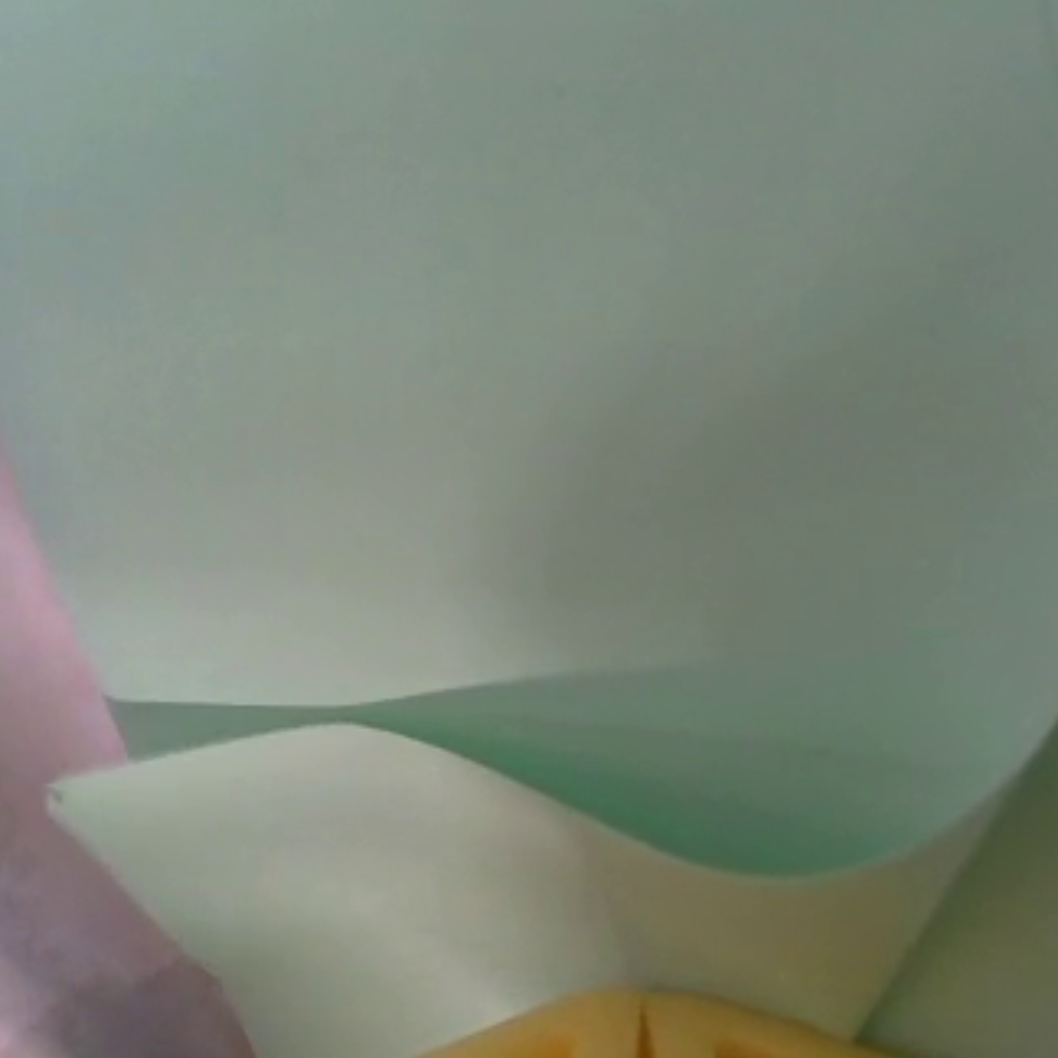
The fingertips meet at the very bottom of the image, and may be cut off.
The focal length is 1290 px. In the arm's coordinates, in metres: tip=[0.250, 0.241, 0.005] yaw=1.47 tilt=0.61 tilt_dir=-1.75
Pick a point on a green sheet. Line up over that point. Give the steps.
Green sheet: pixel (524, 220)
Going straight down, the gripper lands at: (660, 1047)
Error right in the picture: about -0.006 m
Error up in the picture: about 0.060 m
Picture right, in the arm's axes = (cos(yaw), sin(yaw)) = (cos(1.47), sin(1.47)) = (0.101, 0.995)
Picture up, in the arm's axes = (-sin(yaw), cos(yaw)) = (-0.995, 0.101)
Move = error right * picture right + error up * picture up = -0.006 * (0.101, 0.995) + 0.060 * (-0.995, 0.101) = (-0.060, 0.000) m
Target = tip + move = (0.250, 0.241) + (-0.060, 0.000) = (0.190, 0.241) m
Distance to move = sqrt((-0.060)^2 + 0.000^2) = 0.060 m
Lined up before moving (within 0.02 m)? 0.060 >= 0.02, so no
